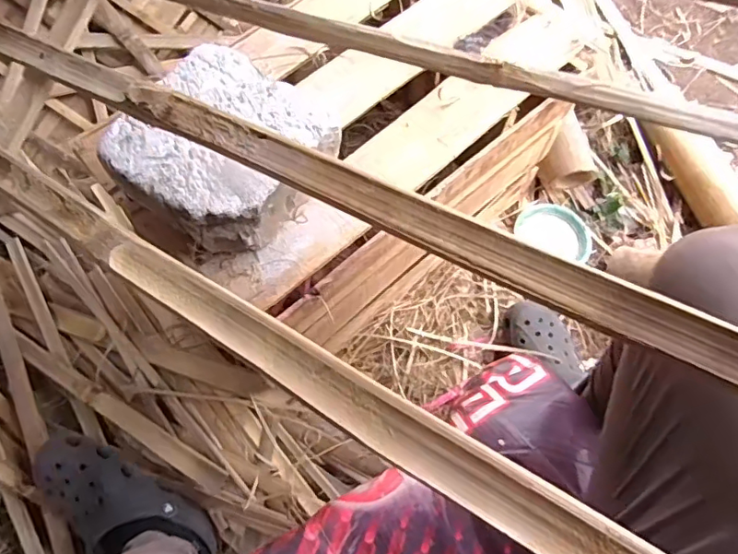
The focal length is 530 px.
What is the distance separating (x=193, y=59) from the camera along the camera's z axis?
576 millimetres

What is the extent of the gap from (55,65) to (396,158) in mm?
388

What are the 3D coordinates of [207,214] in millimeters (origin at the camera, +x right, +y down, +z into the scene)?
(-161, -63, 515)

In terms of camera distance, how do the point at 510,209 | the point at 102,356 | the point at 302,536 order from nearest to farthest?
the point at 302,536, the point at 102,356, the point at 510,209

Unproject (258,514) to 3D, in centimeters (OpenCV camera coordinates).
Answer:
(-15.8, 33.6, 76.0)

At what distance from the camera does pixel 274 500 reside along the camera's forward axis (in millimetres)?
776

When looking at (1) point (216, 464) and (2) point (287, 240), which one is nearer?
(2) point (287, 240)

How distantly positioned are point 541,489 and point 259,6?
310mm

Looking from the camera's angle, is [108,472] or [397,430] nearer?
[397,430]

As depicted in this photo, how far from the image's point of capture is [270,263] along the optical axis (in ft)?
1.931

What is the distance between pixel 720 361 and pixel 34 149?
106.5cm

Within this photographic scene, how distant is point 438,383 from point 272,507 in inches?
12.38

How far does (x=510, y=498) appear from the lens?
21.7 cm

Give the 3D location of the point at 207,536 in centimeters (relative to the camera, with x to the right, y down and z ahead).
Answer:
(-22.6, 36.0, 74.4)

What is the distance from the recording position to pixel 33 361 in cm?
82.1

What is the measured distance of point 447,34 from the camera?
738 millimetres

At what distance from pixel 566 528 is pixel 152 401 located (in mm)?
724

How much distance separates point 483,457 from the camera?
22.3 centimetres

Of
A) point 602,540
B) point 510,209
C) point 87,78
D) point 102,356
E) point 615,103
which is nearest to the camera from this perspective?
point 602,540

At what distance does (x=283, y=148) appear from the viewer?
297 mm

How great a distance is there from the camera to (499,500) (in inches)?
8.60

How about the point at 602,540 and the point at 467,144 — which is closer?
the point at 602,540

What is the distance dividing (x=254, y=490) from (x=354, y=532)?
26.2 cm
